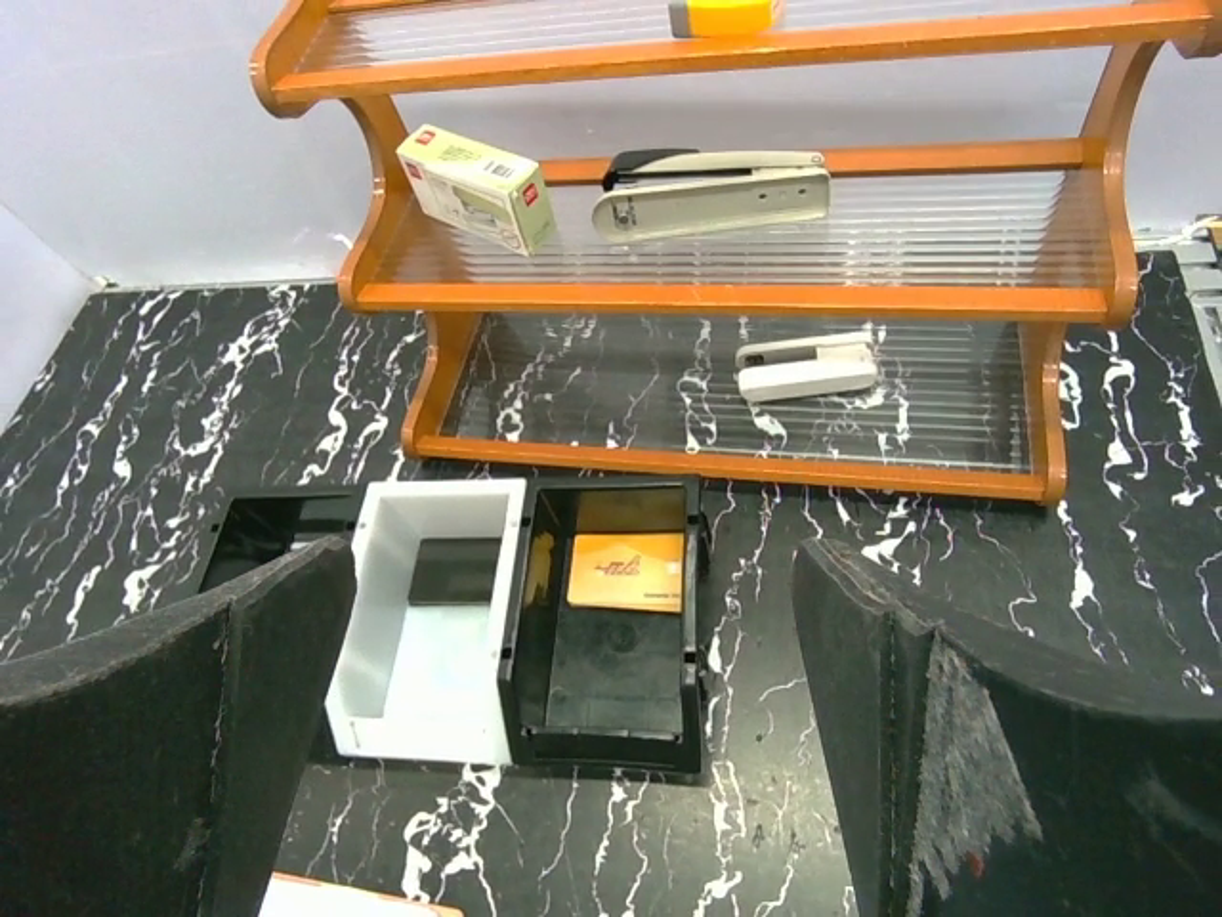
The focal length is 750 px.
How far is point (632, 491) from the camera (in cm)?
51.4
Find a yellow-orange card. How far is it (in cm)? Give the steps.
Location: (621, 572)
Edges: (625, 535), (625, 608)
Size in the image = 608 - 535 = 73 px
True size ≈ 5.4 cm
Depth = focal length * true size / size in the image = 750 * 5.4 / 73 = 55.5 cm
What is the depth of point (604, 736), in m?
0.453
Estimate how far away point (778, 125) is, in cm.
58.2
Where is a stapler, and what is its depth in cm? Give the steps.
Location: (659, 191)
Edges: (600, 199), (830, 176)
Size in the image = sqrt((830 - 600)^2 + (199 - 176)^2) = 231 px
True size ≈ 14.6 cm
Depth = focal length * true size / size in the image = 750 * 14.6 / 231 = 47.4 cm
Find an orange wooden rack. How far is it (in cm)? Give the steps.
Location: (358, 52)
Edges: (352, 251), (1133, 251)
Size in the image = 1133 - 352 = 781 px
True size ≈ 48.5 cm
Depth = focal length * true size / size in the image = 750 * 48.5 / 781 = 46.6 cm
